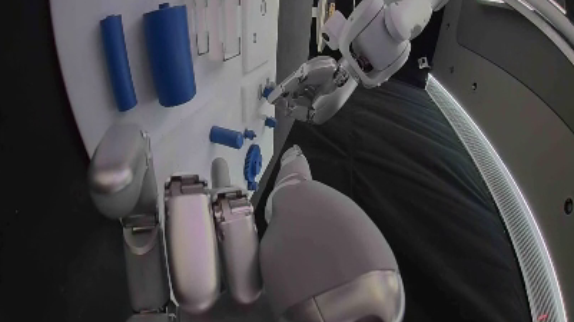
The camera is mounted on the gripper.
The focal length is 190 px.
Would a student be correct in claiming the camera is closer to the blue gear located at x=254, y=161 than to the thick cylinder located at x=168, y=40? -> No
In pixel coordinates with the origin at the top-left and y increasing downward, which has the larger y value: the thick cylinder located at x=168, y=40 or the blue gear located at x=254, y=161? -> The blue gear
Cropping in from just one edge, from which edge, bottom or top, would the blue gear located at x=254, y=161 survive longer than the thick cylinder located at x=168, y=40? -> Top
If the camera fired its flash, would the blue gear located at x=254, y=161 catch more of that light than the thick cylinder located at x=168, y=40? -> No
